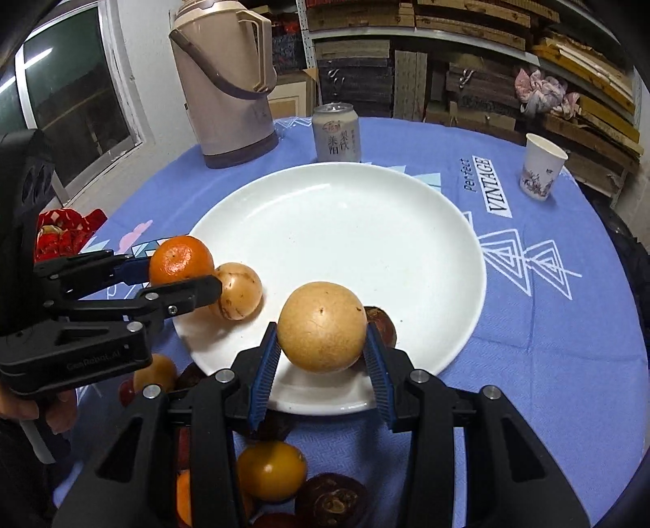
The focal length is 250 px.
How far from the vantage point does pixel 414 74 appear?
87.8 cm

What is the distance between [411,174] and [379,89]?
1051 millimetres

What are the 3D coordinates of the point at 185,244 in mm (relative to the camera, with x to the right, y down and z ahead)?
(-86, -14, 142)

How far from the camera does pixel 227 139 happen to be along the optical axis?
37.5cm

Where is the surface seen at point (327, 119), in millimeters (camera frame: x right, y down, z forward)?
(8, -190, 282)

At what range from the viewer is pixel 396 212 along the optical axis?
24.0cm

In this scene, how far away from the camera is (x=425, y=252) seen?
0.672 ft

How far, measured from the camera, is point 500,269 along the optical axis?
190 millimetres

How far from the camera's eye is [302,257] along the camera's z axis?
0.223m

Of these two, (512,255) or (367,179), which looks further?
(367,179)

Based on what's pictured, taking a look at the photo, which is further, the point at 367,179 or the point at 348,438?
the point at 367,179

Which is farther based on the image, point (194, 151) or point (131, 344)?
point (194, 151)

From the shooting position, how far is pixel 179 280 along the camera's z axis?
132 mm

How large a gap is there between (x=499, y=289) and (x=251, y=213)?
10.11 inches

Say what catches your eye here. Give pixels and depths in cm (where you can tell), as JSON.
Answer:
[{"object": "can", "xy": [336, 132], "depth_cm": 29.0}, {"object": "blue tablecloth", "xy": [548, 365]}, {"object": "speckled tan fruit", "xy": [238, 296], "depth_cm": 16.1}, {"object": "dark brown fruit", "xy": [382, 325]}, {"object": "tan round fruit", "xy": [322, 327], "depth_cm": 10.0}, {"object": "paper cup", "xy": [542, 166]}]

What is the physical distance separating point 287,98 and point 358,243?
125.5cm

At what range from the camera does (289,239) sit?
24.0cm

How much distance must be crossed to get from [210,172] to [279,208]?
24.1 centimetres
